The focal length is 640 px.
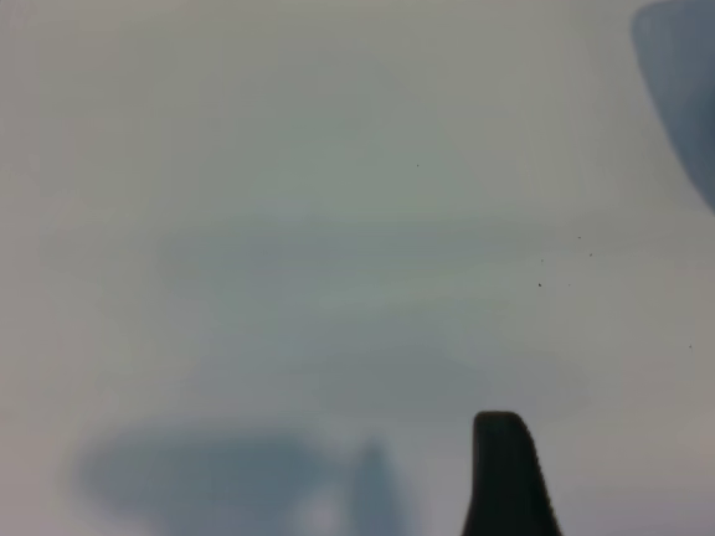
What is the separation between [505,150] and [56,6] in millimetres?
371

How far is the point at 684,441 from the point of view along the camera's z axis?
1.045 ft

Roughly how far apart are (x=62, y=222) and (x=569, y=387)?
314 millimetres

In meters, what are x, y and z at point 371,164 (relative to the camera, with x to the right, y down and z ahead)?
(0.009, -0.068, 0.415)

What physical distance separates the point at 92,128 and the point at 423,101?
0.229 m

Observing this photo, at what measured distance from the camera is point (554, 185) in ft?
1.311

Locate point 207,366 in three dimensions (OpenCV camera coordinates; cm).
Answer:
(-8.1, 5.3, 35.0)

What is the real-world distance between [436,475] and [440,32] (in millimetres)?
320

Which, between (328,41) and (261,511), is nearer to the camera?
(261,511)

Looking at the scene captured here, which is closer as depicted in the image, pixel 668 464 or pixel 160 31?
pixel 668 464

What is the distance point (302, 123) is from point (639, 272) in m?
0.234

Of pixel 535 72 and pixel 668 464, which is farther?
pixel 535 72

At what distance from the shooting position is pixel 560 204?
39.2cm

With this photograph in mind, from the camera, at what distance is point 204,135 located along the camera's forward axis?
1.422 feet

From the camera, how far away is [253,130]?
17.08 inches

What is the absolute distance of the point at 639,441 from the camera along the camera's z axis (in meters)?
0.319

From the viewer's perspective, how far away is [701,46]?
45.5 centimetres

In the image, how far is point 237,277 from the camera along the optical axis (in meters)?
0.378

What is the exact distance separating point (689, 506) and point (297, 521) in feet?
0.600

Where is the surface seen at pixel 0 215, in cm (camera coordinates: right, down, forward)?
(-22.4, -3.3, 40.8)

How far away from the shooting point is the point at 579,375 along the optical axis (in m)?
0.338
